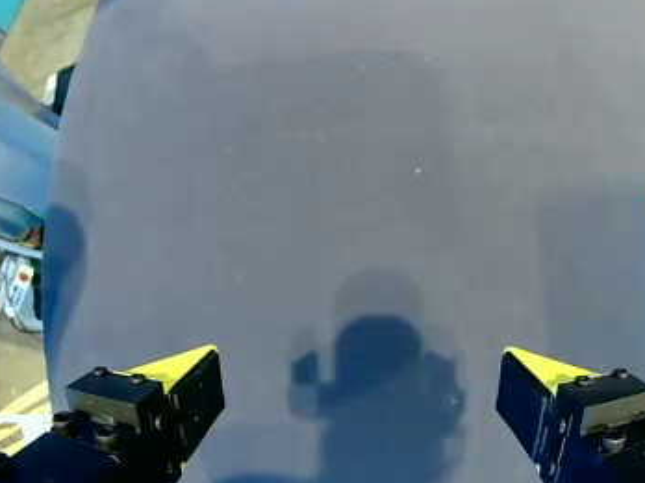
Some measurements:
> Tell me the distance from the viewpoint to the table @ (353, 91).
Maybe 13.0 inches.
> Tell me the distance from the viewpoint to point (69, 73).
Maybe 35.6 inches.
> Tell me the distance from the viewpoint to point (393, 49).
Maybe 13.0 inches.
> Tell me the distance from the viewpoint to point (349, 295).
Maybe 12.0 inches.
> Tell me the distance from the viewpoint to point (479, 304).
Maybe 11.4 inches.
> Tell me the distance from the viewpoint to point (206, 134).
Maybe 13.6 inches.
